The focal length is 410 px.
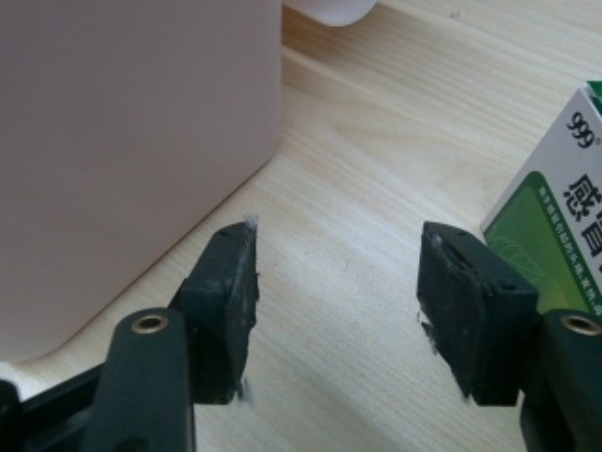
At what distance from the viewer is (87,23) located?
9.1 centimetres

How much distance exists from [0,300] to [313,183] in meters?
0.12

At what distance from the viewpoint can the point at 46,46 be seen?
8.7cm

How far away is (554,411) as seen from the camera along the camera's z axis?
6.3 centimetres

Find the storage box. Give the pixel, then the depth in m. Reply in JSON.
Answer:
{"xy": [81, 159], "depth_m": 0.111}

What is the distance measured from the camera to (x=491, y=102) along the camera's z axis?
8.57 inches

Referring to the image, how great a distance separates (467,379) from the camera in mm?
77

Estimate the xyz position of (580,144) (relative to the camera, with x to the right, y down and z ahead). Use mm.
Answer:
(79, -23, 115)

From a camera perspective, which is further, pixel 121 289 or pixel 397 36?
pixel 397 36

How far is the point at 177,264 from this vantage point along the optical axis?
0.543 feet

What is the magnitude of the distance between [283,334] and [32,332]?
0.08 metres

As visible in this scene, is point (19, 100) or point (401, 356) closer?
point (19, 100)

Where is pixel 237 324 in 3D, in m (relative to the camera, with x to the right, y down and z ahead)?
(-0.013, 0.020, 0.082)

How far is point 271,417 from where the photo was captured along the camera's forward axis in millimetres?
137

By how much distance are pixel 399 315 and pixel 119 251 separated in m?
0.10

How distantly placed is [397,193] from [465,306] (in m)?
0.11

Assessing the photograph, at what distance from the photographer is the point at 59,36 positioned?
88 millimetres

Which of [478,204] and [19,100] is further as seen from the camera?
[478,204]
